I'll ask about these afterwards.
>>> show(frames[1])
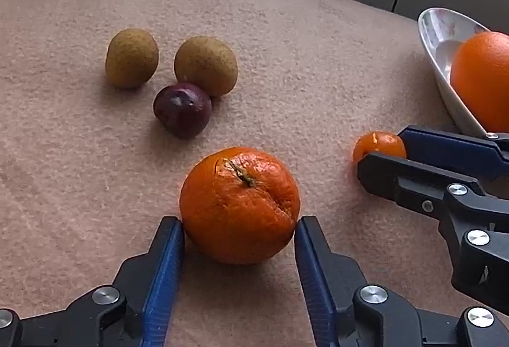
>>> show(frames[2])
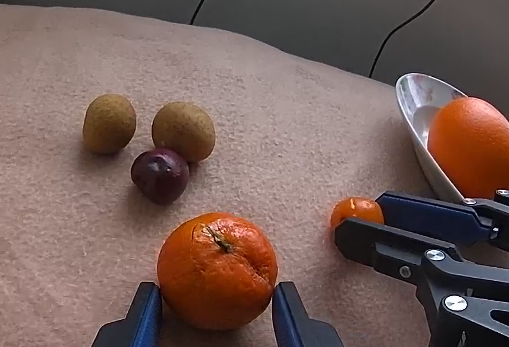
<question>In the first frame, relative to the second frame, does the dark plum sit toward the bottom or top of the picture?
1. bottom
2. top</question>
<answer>2</answer>
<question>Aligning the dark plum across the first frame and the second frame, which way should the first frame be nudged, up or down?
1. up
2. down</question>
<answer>2</answer>
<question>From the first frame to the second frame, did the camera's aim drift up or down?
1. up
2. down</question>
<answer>1</answer>
